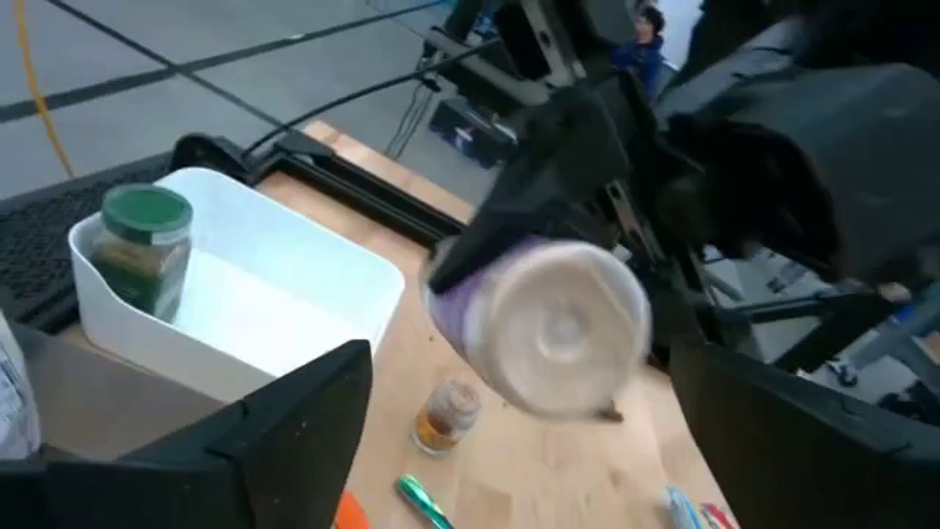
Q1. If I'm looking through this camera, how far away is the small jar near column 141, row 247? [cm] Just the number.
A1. 27.5

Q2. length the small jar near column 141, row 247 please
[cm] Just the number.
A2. 7.5

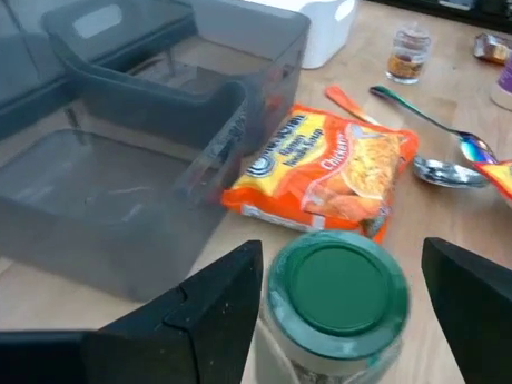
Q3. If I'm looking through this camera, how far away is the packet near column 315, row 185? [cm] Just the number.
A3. 23.4

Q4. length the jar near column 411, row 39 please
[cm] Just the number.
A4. 6.6

